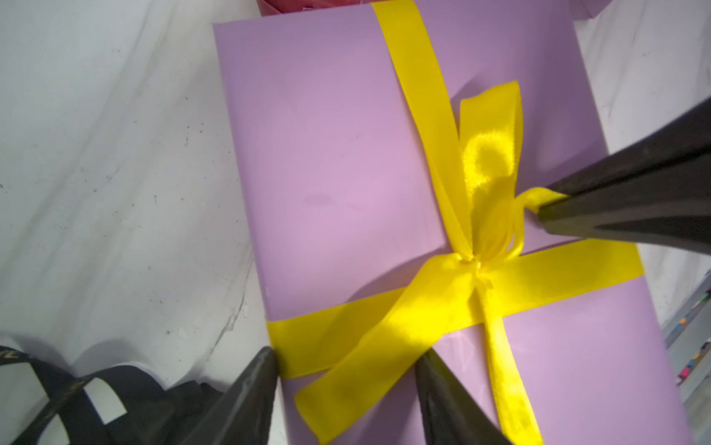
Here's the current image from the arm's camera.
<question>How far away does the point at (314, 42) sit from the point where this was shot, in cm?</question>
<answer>roughly 10.5 cm</answer>
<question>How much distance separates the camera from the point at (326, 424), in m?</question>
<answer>roughly 0.086 m</answer>
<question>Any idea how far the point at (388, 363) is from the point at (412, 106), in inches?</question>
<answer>roughly 3.6 in</answer>
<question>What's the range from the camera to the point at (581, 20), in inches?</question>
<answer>roughly 10.9 in</answer>
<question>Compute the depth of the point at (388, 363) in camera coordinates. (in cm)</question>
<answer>roughly 8.5 cm</answer>
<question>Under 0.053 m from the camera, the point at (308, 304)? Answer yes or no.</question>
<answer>no</answer>
